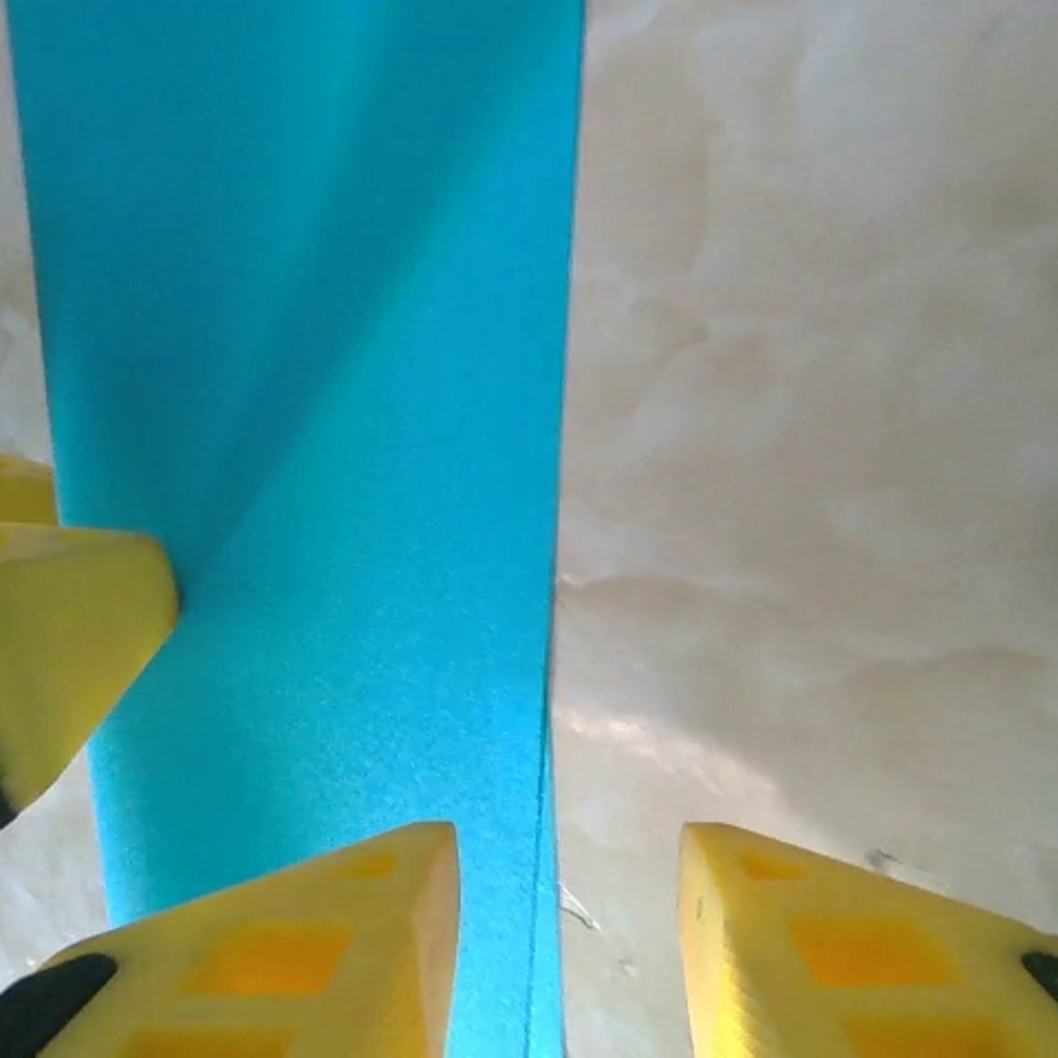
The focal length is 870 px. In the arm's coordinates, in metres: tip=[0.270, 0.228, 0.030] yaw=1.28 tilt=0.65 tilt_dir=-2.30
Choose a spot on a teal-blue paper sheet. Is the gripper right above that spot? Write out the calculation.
Teal-blue paper sheet: pixel (303, 203)
Where the gripper would land: (666, 786)
Error right in the image ~ -0.057 m
Error up in the image ~ 0.077 m
Image right, in the arm's axes = (cos(yaw), sin(yaw)) = (cos(1.28), sin(1.28)) = (0.287, 0.958)
Image up, in the arm's axes = (-sin(yaw), cos(yaw)) = (-0.958, 0.287)
Move = error right * image right + error up * image up = -0.057 * (0.287, 0.958) + 0.077 * (-0.958, 0.287) = (-0.090, -0.033) m
Target = tip + move = (0.270, 0.228) + (-0.090, -0.033) = (0.180, 0.195) m
Distance to move = sqrt((-0.090)**2 + (-0.033)**2) = 0.096 m
Lined up (within 0.02 m)? 0.096 >= 0.02, so no
